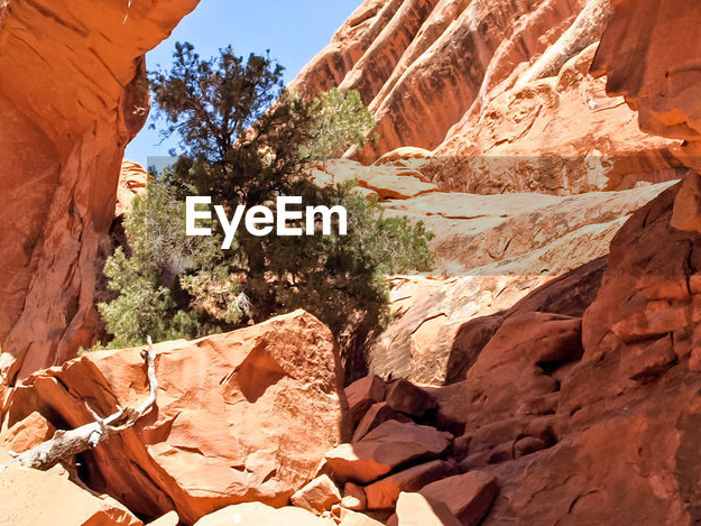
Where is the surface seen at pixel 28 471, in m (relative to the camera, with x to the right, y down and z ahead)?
(-2.60, 1.68, 8.48)

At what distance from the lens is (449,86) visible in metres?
26.5

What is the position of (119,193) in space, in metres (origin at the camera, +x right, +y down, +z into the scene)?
(-3.86, -1.17, 17.27)

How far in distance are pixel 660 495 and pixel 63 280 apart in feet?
30.6

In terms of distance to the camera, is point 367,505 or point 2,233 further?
point 2,233

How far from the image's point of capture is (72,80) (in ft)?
45.3

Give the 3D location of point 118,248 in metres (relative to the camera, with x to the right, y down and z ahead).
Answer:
(-3.08, -0.20, 13.76)

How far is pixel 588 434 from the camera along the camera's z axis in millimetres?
7873

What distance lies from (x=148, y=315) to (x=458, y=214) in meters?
8.70

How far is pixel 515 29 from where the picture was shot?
24.2 metres

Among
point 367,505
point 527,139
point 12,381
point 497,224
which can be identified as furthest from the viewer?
point 527,139

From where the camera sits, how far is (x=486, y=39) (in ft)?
82.8

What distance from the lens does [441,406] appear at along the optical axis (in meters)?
9.77

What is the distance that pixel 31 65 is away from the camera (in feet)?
45.4

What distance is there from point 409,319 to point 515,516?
5.54m

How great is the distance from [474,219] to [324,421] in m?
10.0

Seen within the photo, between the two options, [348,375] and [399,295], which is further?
[399,295]

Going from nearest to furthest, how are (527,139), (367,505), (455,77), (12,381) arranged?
(367,505)
(12,381)
(527,139)
(455,77)

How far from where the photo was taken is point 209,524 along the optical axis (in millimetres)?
8087

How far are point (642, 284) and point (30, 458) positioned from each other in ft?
17.8

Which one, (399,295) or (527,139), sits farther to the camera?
(527,139)

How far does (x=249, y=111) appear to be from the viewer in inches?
489

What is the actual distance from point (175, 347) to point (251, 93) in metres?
4.49
